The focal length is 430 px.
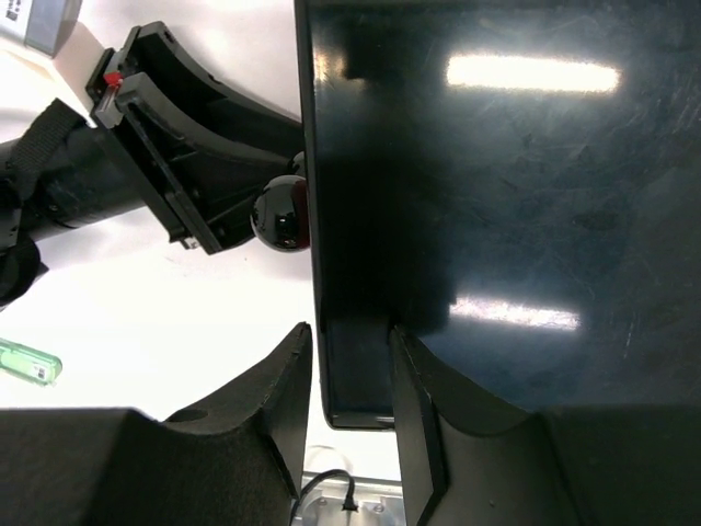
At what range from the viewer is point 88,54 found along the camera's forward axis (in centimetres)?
19.0

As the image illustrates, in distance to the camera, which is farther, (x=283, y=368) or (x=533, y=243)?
(x=533, y=243)

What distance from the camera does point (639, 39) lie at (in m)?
0.110

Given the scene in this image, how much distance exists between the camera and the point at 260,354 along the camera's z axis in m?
0.386

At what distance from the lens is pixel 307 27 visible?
0.114m

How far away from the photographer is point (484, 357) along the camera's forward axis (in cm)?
15.4

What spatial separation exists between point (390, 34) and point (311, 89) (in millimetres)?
26

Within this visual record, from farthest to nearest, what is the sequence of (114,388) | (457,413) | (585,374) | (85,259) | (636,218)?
1. (114,388)
2. (85,259)
3. (585,374)
4. (636,218)
5. (457,413)

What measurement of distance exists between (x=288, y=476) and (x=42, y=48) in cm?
19.1

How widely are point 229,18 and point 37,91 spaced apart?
0.149m

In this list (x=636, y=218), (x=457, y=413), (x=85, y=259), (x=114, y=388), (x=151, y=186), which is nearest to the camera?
(x=457, y=413)

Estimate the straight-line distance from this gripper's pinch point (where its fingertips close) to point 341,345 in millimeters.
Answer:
10

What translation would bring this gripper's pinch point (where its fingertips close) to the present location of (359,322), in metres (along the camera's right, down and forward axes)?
(0.003, -0.003, 0.002)

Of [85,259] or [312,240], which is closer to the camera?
[312,240]

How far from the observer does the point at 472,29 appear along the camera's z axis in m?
0.111

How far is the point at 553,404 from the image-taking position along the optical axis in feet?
0.527

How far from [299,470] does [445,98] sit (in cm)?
10.9

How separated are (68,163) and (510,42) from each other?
8.67 inches

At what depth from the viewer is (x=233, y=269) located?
35.1cm

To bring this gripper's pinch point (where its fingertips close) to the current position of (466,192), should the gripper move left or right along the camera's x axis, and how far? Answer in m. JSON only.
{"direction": "right", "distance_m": 0.035}

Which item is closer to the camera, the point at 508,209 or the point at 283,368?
the point at 283,368

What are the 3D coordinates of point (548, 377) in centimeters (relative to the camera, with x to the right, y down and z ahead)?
(6.9, 4.0, 15.6)

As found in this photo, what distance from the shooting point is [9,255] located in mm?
240

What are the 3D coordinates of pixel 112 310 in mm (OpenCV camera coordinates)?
(-217, 37, 376)

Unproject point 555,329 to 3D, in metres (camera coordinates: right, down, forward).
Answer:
(0.068, 0.021, 0.147)

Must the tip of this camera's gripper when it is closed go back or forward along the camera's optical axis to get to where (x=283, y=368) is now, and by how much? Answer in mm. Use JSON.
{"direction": "back", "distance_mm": 49}
